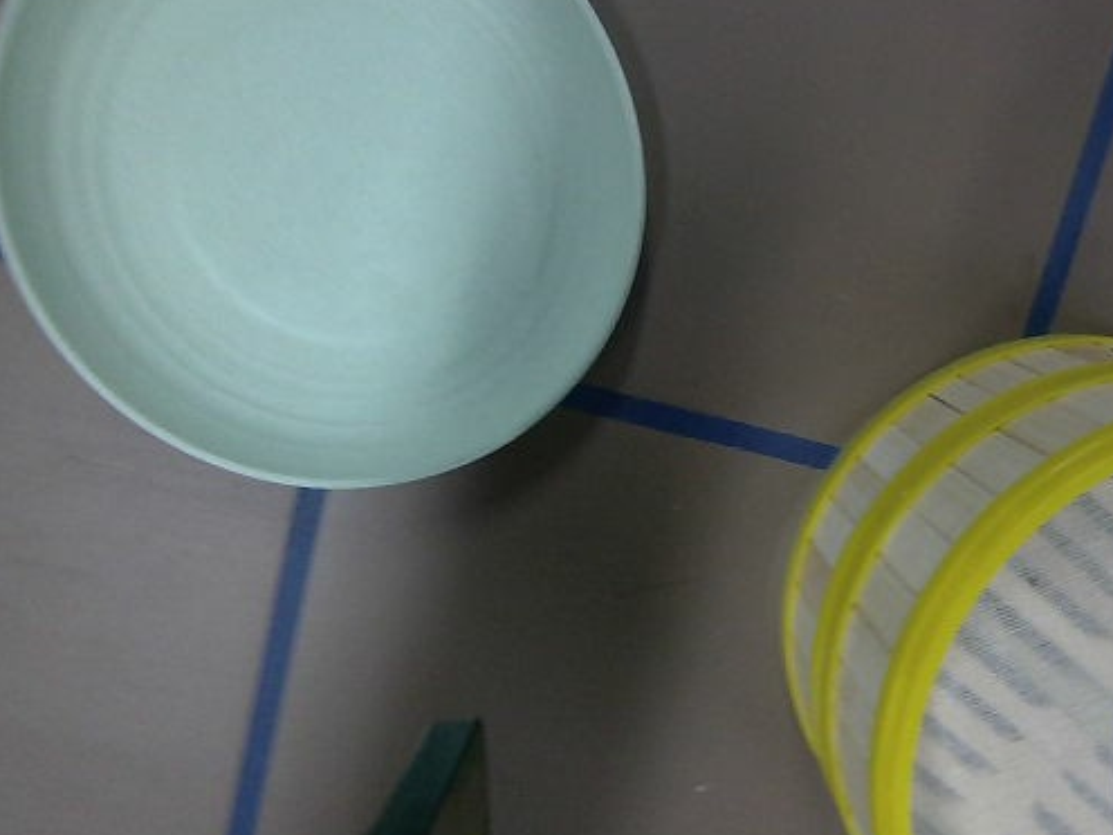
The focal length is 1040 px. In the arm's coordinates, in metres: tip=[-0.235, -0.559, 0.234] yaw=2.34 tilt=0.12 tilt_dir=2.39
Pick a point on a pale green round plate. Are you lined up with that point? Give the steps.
Pale green round plate: at (317, 169)
Where the gripper would land: (679, 461)
Offset right in the image ≈ -0.120 m
Offset up in the image ≈ 0.106 m
Image right, in the arm's axes = (cos(yaw), sin(yaw)) = (cos(2.34), sin(2.34)) = (-0.696, 0.718)
Image up, in the arm's axes = (-sin(yaw), cos(yaw)) = (-0.718, -0.696)
Move = offset right · image right + offset up · image up = -0.120 · (-0.696, 0.718) + 0.106 · (-0.718, -0.696) = (0.007, -0.160) m
New position = tip + move = (-0.235, -0.559) + (0.007, -0.160) = (-0.228, -0.719) m
Distance to move = √(0.007² + (-0.160)²) = 0.160 m
Lined up (within 0.02 m)? 0.160 ≥ 0.02, so no
